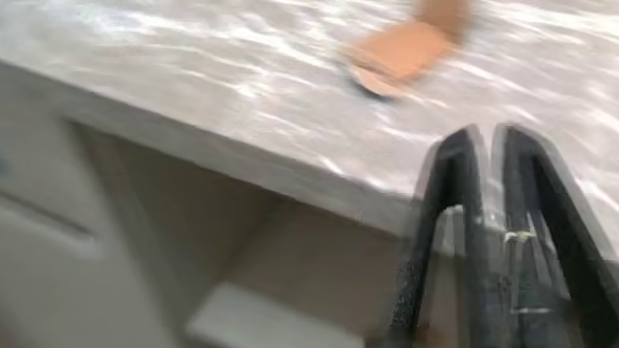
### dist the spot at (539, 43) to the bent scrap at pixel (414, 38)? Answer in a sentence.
The vector from the spot at (539, 43) to the bent scrap at pixel (414, 38) has a length of 8.3 cm.

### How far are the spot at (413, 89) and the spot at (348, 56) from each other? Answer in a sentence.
The straight-line distance between the spot at (413, 89) and the spot at (348, 56) is 5.1 cm.

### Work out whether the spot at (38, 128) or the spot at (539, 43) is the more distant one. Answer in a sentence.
Ranking the spot at (38, 128) and the spot at (539, 43) by depth, the farther comes out as the spot at (38, 128).

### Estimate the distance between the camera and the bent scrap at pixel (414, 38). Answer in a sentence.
The camera is separated from the bent scrap at pixel (414, 38) by 43.8 cm.

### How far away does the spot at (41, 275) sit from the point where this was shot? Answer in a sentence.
The spot at (41, 275) lies at roughly 90.4 cm from the camera.

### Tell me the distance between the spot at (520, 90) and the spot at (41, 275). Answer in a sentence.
The actual distance between the spot at (520, 90) and the spot at (41, 275) is close to 70.2 cm.

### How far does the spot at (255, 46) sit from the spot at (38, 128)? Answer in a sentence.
The spot at (38, 128) and the spot at (255, 46) are 24.0 cm apart.

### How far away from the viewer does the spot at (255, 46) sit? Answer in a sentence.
In camera coordinates, the spot at (255, 46) has a depth of 45.7 cm.

